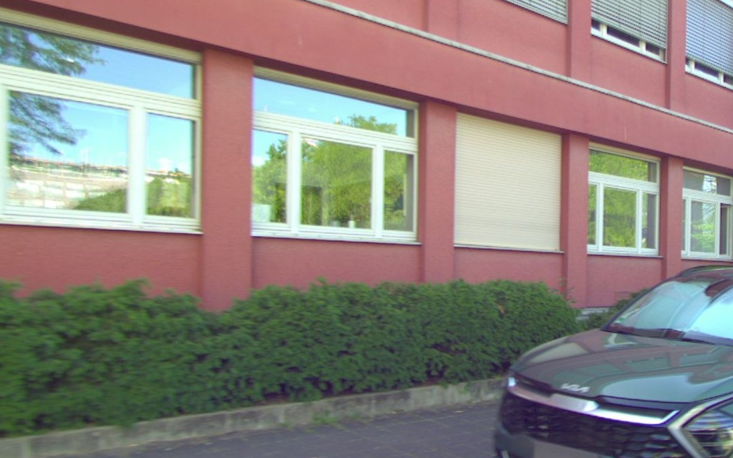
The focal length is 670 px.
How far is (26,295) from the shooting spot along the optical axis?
19.9 feet

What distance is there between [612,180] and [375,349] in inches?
278

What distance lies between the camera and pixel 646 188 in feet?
40.6

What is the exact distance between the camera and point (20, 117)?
39.2 ft

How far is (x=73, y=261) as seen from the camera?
7.02 metres

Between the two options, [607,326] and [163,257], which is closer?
[607,326]

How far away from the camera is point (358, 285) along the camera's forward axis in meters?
7.12

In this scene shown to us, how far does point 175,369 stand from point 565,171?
7455 mm

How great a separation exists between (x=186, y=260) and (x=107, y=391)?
7.61ft

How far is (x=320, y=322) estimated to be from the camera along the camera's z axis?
252 inches

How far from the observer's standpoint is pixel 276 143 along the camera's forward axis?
13.6 metres

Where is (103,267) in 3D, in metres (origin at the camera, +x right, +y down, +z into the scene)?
(-2.61, 0.39, 7.18)

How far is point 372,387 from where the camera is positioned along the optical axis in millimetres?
6855

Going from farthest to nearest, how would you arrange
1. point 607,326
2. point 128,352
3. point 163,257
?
point 163,257, point 128,352, point 607,326

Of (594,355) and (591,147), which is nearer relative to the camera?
(594,355)

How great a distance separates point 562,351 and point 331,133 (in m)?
5.37

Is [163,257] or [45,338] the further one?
[163,257]

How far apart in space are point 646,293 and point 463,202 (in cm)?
511

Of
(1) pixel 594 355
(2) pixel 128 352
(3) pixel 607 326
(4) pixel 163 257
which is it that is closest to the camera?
(1) pixel 594 355

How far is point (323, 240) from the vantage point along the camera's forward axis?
8502 millimetres

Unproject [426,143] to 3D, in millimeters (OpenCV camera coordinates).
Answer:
(847, -1131, 9297)

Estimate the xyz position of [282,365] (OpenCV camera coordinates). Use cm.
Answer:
(-75, 119, 616)

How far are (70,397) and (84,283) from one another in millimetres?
1883
